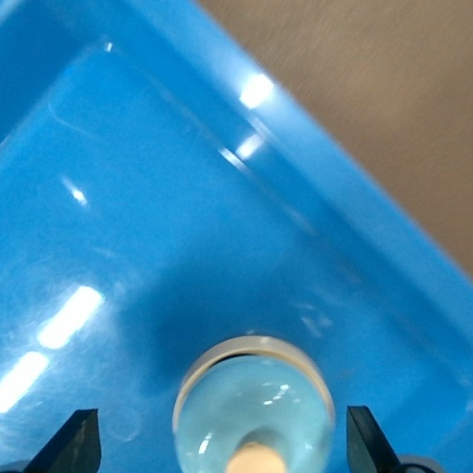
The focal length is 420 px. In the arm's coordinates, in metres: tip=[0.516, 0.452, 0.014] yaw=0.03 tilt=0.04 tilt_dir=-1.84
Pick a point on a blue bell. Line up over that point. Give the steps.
Blue bell: pixel (253, 427)
Going straight down, the gripper lands at: (222, 415)
Offset right in the image ~ 0.012 m
Offset up in the image ~ 0.004 m
Image right, in the arm's axes = (cos(yaw), sin(yaw)) = (cos(0.03), sin(0.03)) = (1.000, 0.030)
Image up, in the arm's axes = (-sin(yaw), cos(yaw)) = (-0.030, 1.000)
Move = offset right * image right + offset up * image up = 0.012 * (1.000, 0.030) + 0.004 * (-0.030, 1.000) = (0.012, 0.004) m
Target = tip + move = (0.516, 0.452) + (0.012, 0.004) = (0.528, 0.456) m
Distance to move = sqrt(0.012**2 + 0.004**2) = 0.013 m
Lined up already (within 0.02 m)? 0.013 < 0.02, so yes
